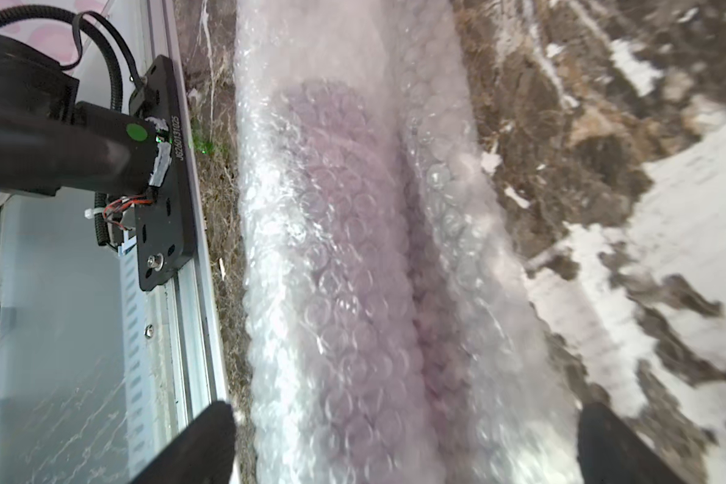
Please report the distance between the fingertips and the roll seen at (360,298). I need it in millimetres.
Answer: 56 mm
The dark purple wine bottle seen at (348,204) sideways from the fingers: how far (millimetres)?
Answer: 22 mm left
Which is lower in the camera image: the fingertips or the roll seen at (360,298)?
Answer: the fingertips
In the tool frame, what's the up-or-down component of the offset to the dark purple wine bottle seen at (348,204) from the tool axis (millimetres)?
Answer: 13 mm up
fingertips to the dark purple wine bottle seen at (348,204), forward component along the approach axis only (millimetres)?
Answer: 76 mm
